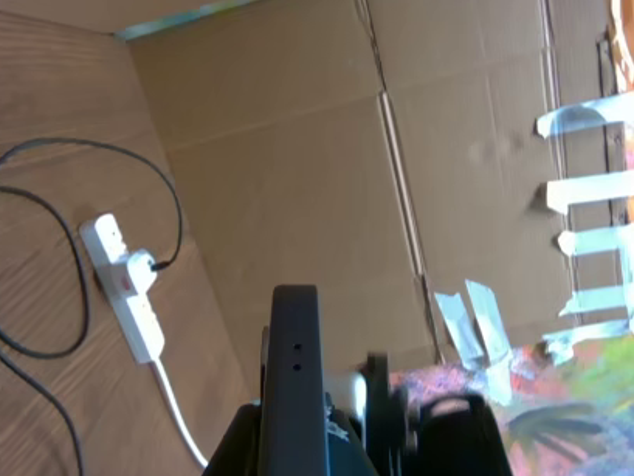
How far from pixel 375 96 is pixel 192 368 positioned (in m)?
0.599

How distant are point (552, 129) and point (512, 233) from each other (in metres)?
0.212

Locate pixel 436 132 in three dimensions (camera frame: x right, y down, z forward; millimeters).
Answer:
(227, -202, 979)

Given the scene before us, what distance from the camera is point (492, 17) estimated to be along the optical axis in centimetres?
92.5

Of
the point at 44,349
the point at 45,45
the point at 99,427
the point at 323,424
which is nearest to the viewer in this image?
the point at 323,424

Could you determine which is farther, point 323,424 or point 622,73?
point 622,73

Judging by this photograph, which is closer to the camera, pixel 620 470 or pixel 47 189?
pixel 47 189

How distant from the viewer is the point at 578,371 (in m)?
1.124

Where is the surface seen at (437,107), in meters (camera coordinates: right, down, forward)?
(0.227, -0.246, 0.966)

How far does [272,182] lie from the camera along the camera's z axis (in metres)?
1.009

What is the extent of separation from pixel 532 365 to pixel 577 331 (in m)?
0.120

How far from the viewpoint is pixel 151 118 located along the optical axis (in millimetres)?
960

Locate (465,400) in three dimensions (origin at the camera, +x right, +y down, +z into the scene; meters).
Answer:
(0.091, 0.100, 0.309)

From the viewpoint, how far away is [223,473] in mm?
65

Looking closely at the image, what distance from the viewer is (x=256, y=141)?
98.5 centimetres

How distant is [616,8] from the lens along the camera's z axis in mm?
924

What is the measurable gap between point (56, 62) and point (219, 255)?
0.499m

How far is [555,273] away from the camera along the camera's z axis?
3.470 ft

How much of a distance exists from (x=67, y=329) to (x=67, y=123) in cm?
27.9

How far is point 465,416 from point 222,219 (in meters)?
0.803

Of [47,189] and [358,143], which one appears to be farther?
[358,143]

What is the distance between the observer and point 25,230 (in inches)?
20.32

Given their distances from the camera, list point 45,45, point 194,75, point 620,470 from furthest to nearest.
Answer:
point 620,470
point 194,75
point 45,45
